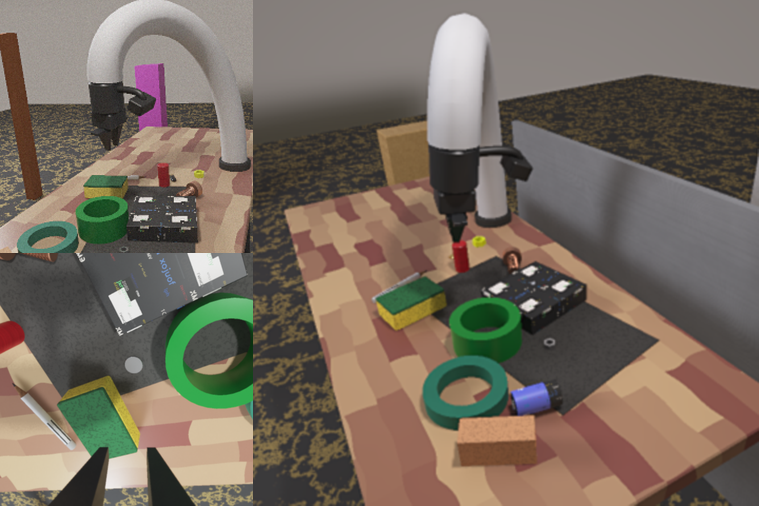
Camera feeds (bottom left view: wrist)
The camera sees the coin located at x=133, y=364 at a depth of 26.7 centimeters.
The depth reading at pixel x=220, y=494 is 118.9 centimeters.
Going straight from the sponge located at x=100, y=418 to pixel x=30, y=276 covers 17.7 centimeters.
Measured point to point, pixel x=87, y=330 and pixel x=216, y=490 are 126.1 centimeters apart.
